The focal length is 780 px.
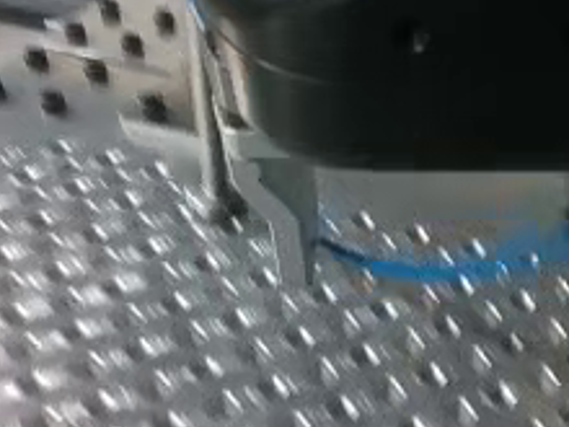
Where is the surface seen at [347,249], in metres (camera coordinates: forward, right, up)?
(0.262, 0.021, -0.012)

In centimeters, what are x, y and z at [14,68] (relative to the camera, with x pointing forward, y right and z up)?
(36.4, -11.6, 6.3)

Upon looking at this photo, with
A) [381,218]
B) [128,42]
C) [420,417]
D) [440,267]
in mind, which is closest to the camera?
[420,417]

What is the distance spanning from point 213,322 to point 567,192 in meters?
0.141

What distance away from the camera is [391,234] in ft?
0.881

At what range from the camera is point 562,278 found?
249 mm

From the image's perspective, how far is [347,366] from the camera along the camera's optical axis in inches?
8.74

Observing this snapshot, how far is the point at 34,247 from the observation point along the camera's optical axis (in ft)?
0.876

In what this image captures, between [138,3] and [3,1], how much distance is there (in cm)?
13.1

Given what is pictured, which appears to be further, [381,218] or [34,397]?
[381,218]

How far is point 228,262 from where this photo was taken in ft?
0.849

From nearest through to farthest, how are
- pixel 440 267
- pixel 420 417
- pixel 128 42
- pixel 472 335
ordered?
pixel 420 417 → pixel 472 335 → pixel 440 267 → pixel 128 42

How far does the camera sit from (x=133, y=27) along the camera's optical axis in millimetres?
398

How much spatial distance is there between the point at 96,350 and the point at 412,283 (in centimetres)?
9.6

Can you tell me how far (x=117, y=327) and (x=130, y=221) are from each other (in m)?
0.050

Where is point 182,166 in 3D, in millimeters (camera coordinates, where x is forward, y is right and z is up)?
(302, -38, 17)

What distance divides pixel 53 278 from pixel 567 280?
0.534 ft

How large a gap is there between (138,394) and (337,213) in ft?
0.319

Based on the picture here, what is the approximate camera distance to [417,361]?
22.2cm

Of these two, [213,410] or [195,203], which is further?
[195,203]

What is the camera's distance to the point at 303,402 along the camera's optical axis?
212mm

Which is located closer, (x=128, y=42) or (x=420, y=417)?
(x=420, y=417)

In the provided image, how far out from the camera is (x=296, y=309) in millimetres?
242
